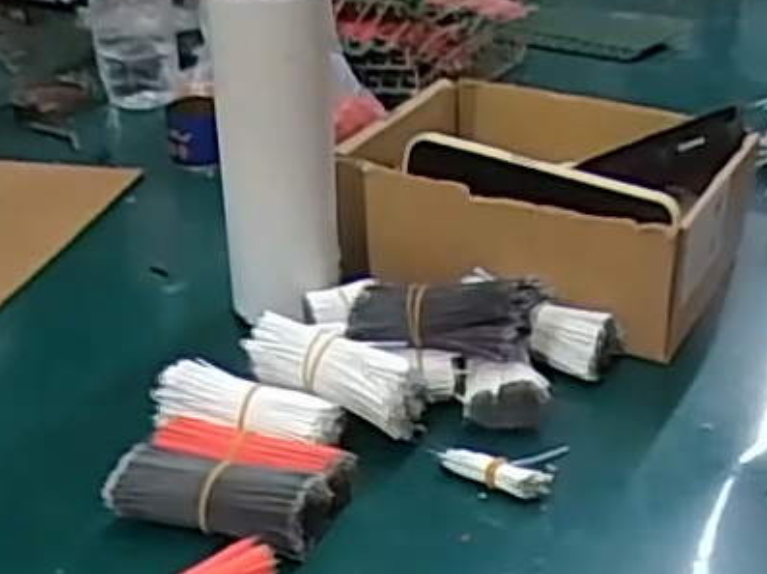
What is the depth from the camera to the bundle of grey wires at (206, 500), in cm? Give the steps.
Edges: (105, 480), (330, 521)
Actual span parallel to the image plane ≈ 10.1 cm
Span in the image = √((330 - 105)² + (521 - 480)²) = 229 px
Focal length ≈ 1110 px
Depth = focal length × actual span / span in the image = 1110 × 10.1 / 229 = 49.0 cm
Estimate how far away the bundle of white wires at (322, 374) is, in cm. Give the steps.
Edges: (250, 331), (424, 409)
Actual span parallel to the image plane ≈ 9.4 cm
Span in the image = √((424 - 250)² + (409 - 331)²) = 191 px
Depth = focal length × actual span / span in the image = 1110 × 9.4 / 191 = 54.6 cm
